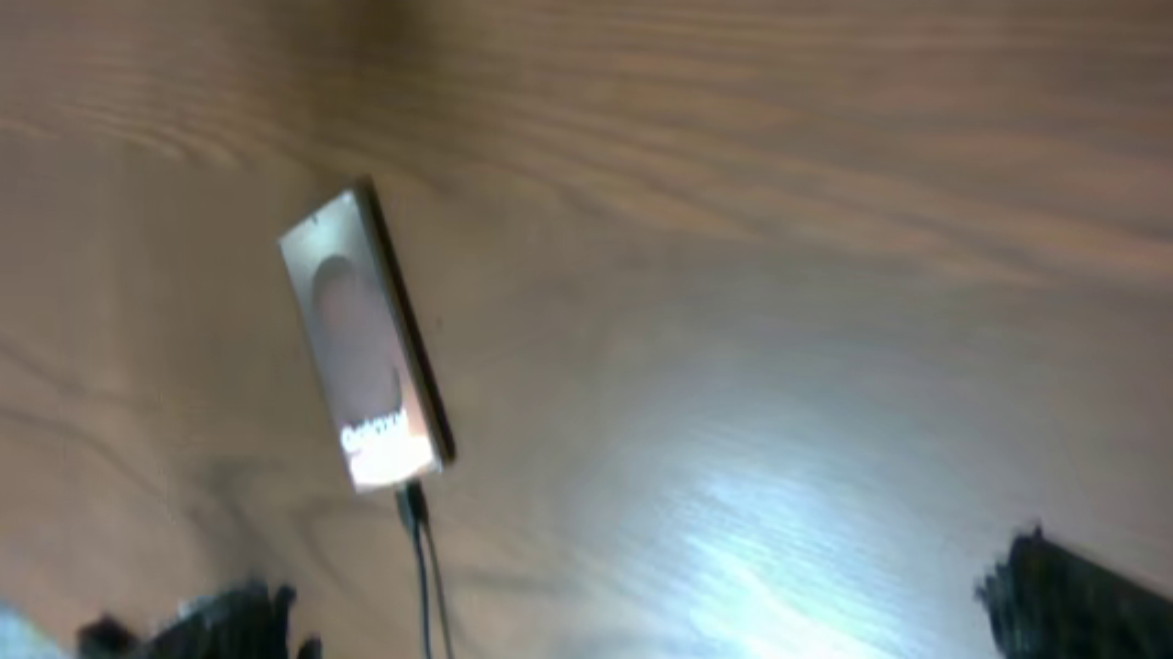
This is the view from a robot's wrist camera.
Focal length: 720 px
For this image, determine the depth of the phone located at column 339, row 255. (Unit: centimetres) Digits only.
40.4
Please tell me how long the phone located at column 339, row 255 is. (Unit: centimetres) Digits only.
16.3
